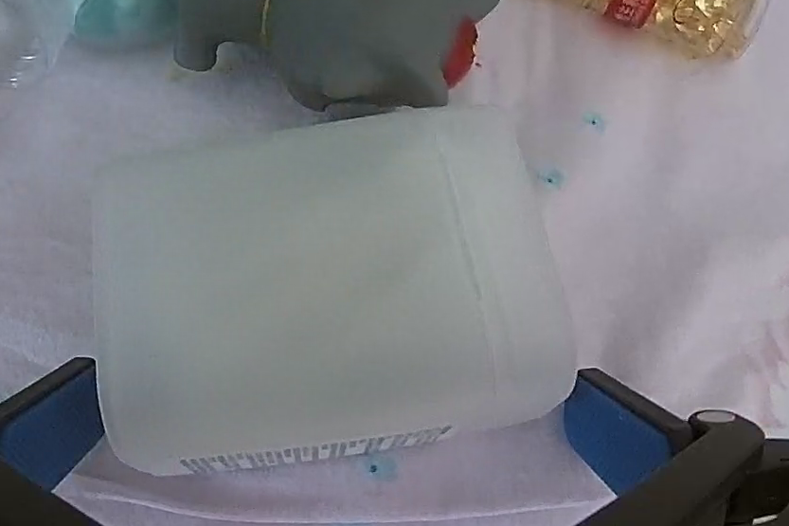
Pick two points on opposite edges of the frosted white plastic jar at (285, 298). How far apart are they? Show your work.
Actual span ≈ 8.4 cm
Edge pixels: (95, 333), (551, 250)
Apparent span = √((551 − 95)² + (333 − 250)²) = 463 px
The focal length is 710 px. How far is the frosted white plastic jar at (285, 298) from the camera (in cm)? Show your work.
Distance = focal length × actual span / apparent span = 710 × 8.4 / 463 = 12.9 cm
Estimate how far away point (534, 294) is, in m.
0.124
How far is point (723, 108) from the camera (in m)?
0.189
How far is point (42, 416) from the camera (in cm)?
10.3
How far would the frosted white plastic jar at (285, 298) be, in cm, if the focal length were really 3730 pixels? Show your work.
Distance = focal length × actual span / apparent span = 3730 × 8.4 / 463 = 67.7 cm
